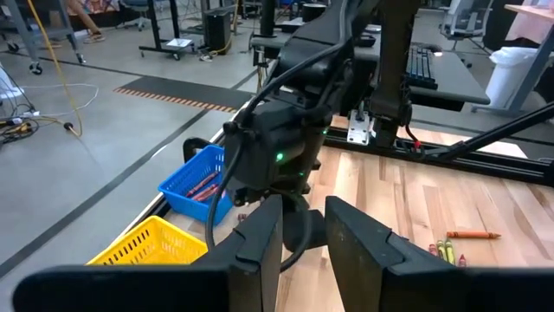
* **range to the yellow bin at x=157, y=243 from gripper tips:** 0.370 metres
